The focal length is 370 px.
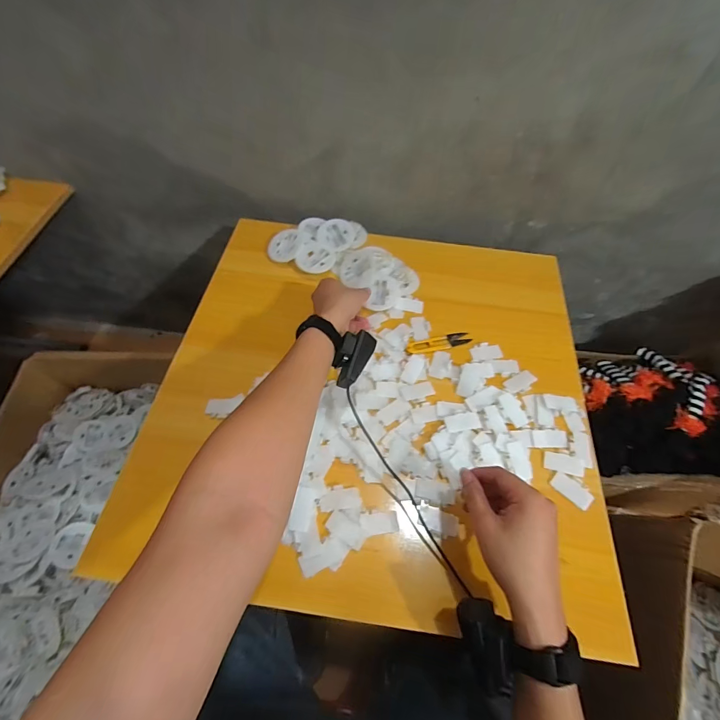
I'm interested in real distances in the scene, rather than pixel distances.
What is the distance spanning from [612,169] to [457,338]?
1.210 ft

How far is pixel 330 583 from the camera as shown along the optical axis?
39.7 cm

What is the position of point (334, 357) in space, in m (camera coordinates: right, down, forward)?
(-0.029, -0.003, 0.427)

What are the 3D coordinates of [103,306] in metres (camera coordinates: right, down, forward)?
(-0.739, -0.155, 1.056)

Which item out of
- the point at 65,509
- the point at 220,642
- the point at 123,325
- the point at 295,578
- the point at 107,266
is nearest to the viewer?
the point at 220,642

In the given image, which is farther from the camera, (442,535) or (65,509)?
(65,509)

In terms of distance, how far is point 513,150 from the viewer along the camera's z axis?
58.3 cm

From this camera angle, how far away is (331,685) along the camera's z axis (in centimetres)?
74.0

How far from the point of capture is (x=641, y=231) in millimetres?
676

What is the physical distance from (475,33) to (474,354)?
43.2 centimetres

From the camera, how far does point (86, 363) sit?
82.4 centimetres

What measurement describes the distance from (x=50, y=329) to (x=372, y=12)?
1.211 metres

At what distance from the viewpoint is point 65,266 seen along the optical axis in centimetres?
103.3

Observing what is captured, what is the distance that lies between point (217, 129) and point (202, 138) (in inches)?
1.56

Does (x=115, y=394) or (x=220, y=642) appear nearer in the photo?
(x=220, y=642)

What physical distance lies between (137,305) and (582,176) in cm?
114.1

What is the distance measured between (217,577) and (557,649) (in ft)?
0.903

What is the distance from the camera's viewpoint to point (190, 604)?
0.663ft

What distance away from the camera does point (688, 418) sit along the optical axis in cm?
67.0

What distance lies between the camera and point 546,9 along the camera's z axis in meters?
0.453

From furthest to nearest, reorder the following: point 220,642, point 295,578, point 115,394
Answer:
point 115,394 → point 295,578 → point 220,642

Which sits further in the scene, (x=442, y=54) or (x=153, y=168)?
(x=153, y=168)

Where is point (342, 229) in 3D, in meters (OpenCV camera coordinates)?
(-0.031, -0.235, 0.658)
